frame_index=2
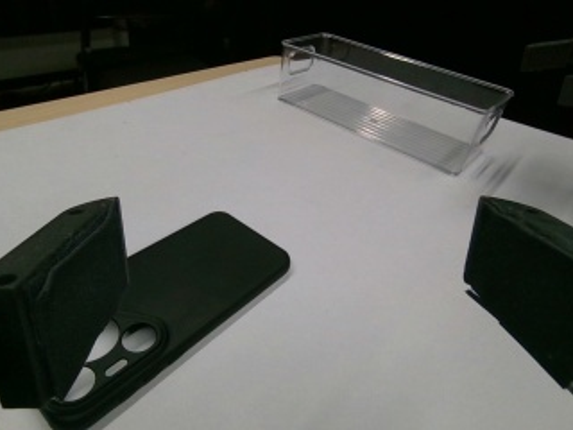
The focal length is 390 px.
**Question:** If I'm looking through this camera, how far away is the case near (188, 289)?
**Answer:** 235 mm.

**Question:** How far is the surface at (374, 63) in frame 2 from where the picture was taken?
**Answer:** 519 mm.

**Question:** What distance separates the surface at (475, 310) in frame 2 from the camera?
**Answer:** 267 mm.

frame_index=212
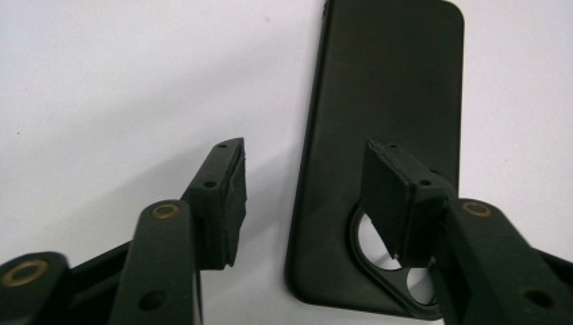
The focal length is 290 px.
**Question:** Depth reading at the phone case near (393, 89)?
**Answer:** 148 mm.

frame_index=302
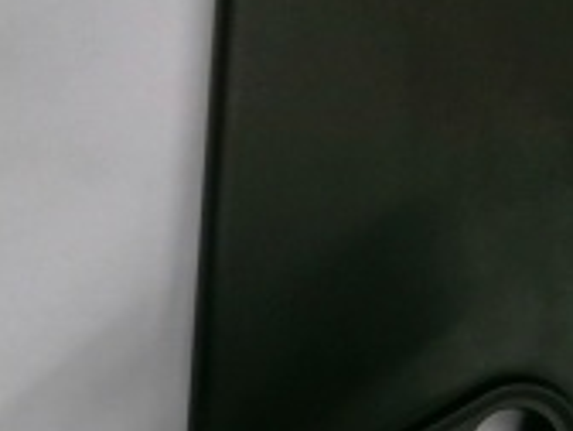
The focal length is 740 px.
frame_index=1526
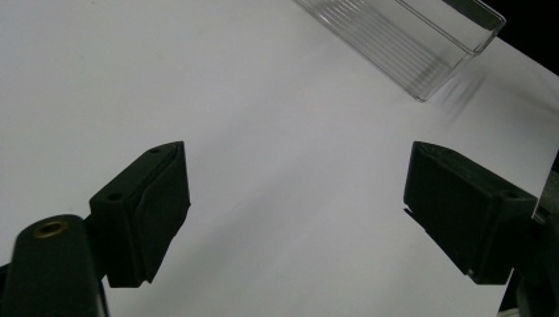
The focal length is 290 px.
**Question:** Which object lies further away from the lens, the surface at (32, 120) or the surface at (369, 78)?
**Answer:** The surface at (369, 78).

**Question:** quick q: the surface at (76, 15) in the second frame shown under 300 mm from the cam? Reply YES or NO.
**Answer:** YES.

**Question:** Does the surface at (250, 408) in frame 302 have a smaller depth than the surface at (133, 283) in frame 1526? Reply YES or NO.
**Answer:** NO.

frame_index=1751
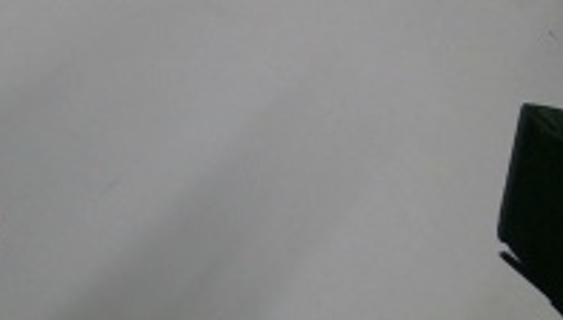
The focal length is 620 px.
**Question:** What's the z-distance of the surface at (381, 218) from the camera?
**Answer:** 215 mm.

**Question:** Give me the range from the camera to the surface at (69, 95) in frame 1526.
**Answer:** 228 mm.

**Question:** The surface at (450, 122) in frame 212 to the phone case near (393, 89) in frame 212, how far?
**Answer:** 34 mm.

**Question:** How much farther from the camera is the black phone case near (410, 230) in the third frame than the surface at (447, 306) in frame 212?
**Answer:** 70 mm.

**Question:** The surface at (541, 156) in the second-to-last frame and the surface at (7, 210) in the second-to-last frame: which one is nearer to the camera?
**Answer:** The surface at (7, 210) in the second-to-last frame.

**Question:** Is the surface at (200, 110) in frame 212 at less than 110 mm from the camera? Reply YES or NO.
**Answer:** NO.

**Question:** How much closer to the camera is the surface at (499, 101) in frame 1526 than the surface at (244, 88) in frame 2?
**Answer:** 188 mm.

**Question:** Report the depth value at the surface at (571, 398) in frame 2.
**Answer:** 223 mm.

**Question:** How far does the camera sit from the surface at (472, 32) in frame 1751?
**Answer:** 268 mm.

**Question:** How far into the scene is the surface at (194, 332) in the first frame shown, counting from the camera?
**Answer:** 212 mm.

